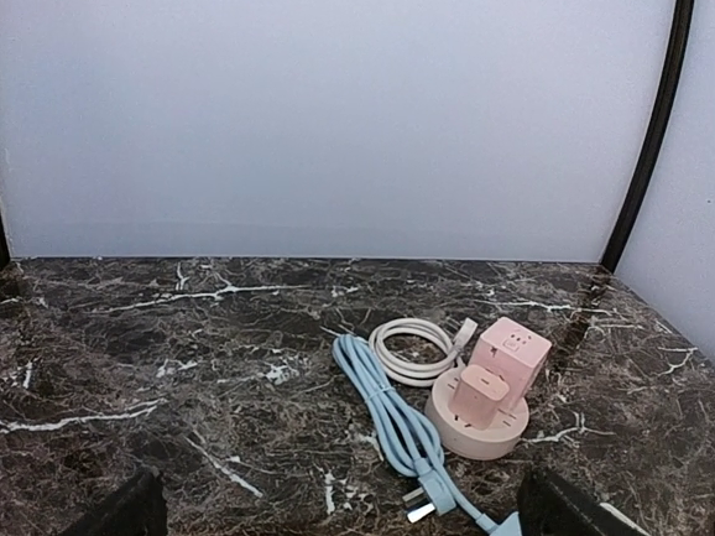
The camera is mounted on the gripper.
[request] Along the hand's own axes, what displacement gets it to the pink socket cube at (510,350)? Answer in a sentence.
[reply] You'd move 148 millimeters to the right, 117 millimeters down and 233 millimeters forward.
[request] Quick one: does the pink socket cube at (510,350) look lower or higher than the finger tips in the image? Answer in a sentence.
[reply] In the image, the pink socket cube at (510,350) appears higher than the finger tips.
